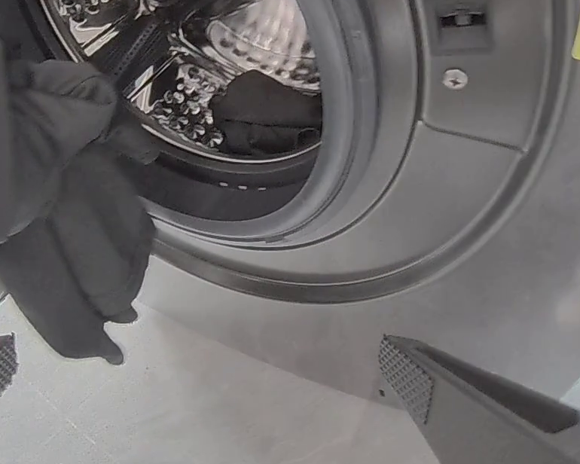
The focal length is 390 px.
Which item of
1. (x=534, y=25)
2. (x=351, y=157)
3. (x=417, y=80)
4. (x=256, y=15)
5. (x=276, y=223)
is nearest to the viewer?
(x=534, y=25)

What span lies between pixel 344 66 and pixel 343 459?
1.526 feet

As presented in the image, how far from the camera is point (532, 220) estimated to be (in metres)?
0.167

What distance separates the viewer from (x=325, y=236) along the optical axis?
251 mm

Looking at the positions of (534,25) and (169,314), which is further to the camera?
(169,314)

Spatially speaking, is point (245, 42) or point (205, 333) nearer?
point (245, 42)

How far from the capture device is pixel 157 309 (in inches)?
25.87

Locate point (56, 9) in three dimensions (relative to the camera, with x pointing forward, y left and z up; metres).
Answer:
(0.290, 0.221, 0.212)

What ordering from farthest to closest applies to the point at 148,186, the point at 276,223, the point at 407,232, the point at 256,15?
the point at 256,15
the point at 148,186
the point at 276,223
the point at 407,232

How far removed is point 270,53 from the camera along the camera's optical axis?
50.2 centimetres

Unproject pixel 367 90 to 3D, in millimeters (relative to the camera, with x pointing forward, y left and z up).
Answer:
(153, -33, 55)

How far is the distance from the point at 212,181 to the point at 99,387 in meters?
0.456

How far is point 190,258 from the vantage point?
389 mm

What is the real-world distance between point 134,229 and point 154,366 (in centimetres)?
43.0

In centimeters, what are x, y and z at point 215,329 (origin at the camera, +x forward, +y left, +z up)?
(54.7, 9.9, -13.8)

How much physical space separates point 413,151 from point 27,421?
733 millimetres

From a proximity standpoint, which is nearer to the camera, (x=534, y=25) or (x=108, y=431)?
(x=534, y=25)

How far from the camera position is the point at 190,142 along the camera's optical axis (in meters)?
0.375

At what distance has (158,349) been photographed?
0.621 metres

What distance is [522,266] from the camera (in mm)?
192

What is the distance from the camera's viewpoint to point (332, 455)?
469 mm

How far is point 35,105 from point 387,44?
0.166m

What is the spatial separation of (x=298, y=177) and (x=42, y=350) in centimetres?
65.6
